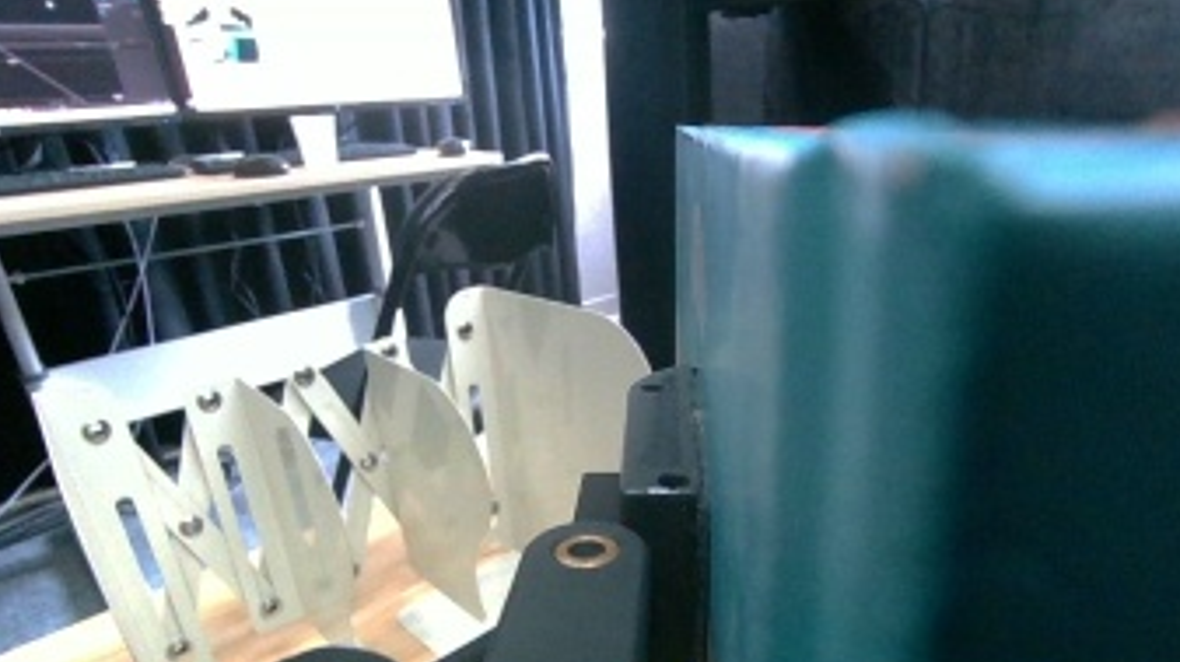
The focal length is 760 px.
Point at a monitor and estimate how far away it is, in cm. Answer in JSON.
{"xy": [281, 47], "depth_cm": 165.1}
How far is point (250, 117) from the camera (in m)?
1.66
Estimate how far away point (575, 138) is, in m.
2.52
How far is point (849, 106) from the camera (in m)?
1.42
